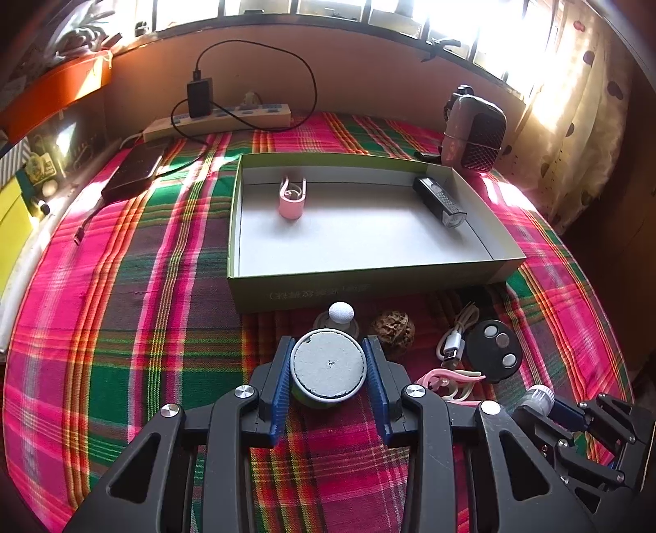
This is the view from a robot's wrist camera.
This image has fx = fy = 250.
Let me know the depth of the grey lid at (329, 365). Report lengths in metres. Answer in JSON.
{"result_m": 0.104}
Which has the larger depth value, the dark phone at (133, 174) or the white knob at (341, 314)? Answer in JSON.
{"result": "dark phone"}
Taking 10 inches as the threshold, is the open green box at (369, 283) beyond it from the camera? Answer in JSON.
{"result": false}
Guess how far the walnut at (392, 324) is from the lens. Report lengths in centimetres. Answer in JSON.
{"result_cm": 13.5}
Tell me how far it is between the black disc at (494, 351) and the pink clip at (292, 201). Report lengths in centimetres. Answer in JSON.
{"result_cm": 18.7}
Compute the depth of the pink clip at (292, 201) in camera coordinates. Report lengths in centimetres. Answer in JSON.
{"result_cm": 19.5}
